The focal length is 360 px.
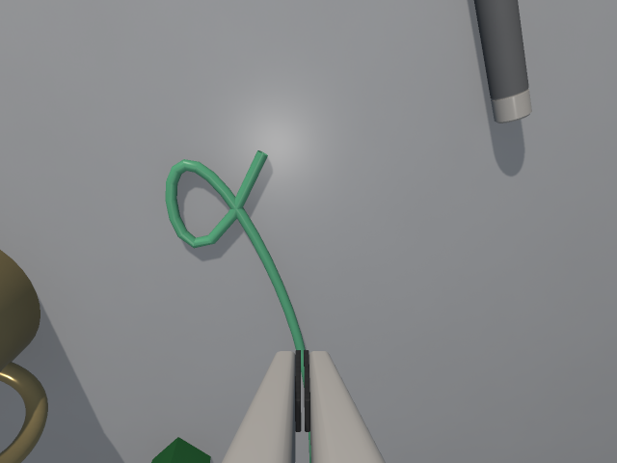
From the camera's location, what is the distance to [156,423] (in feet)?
0.784

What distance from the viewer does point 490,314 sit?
226mm

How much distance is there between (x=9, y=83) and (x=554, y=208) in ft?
0.924

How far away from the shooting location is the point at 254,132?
178 millimetres

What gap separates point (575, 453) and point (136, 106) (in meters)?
0.376

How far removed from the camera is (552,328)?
233 mm

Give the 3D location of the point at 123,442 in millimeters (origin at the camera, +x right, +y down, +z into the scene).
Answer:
(-125, 143, 243)

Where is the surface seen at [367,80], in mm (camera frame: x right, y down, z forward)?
(28, -72, 173)

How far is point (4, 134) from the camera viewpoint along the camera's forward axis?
0.169 m

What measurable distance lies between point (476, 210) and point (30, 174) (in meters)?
0.233

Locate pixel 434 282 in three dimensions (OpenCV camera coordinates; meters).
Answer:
(0.074, 0.030, 0.215)

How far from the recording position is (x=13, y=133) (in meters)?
0.169

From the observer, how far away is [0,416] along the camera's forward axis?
0.228 meters

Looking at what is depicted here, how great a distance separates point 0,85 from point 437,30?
0.662 ft

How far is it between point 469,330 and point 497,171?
0.100 metres

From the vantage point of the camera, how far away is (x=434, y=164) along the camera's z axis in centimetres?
19.0

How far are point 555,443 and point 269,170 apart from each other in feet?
0.945

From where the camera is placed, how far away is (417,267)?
0.211 m
